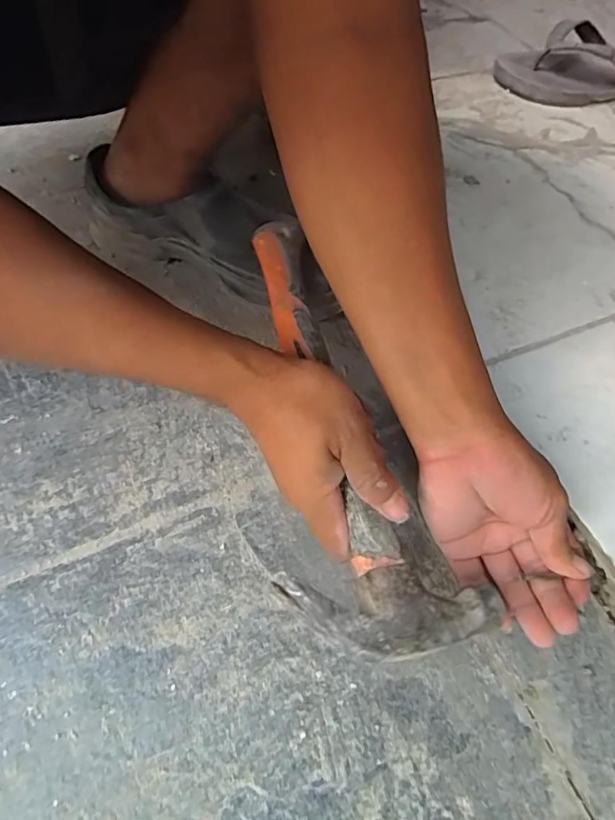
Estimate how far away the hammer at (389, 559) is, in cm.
33.6
